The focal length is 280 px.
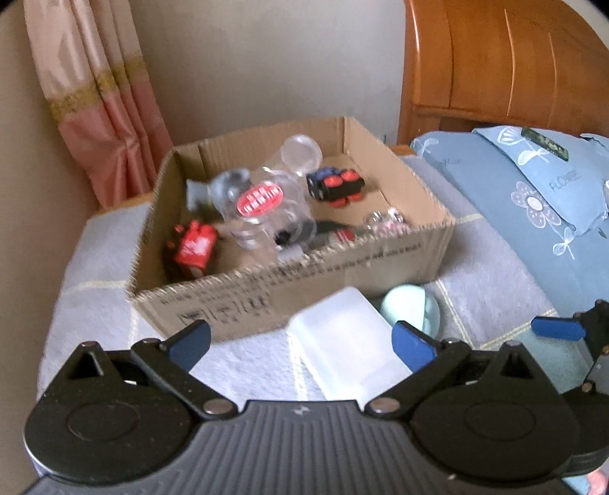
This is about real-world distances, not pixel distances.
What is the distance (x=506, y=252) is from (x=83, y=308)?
19.30 inches

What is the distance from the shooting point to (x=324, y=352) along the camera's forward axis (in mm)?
177

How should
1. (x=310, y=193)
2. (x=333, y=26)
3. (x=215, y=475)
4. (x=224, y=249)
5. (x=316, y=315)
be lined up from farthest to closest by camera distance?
1. (x=333, y=26)
2. (x=310, y=193)
3. (x=224, y=249)
4. (x=316, y=315)
5. (x=215, y=475)

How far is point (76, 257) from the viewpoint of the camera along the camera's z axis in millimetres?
305

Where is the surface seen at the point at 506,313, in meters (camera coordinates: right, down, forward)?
(0.200, 0.057, 0.218)

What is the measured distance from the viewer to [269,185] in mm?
254

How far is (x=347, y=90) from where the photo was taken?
78.0 cm

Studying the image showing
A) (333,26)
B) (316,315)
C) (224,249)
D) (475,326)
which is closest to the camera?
(316,315)

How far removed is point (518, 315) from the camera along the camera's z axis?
8.42 inches

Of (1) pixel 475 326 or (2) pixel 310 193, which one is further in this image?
(2) pixel 310 193

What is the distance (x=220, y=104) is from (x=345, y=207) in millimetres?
682

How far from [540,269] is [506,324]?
0.285 meters

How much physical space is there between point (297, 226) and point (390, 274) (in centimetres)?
8.6

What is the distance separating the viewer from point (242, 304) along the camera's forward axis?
7.67 inches

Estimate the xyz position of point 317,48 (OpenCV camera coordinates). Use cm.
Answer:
(5.1, -60.8, 67.1)

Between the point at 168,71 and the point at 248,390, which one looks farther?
the point at 168,71

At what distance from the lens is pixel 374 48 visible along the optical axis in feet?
2.222

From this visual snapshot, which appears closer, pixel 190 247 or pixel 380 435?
pixel 380 435

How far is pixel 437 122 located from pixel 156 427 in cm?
86.4

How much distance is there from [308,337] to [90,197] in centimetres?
71.5

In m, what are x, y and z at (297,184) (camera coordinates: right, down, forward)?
(-0.003, -0.063, 0.249)

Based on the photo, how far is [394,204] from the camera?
29.3 cm

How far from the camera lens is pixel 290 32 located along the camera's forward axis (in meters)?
0.626
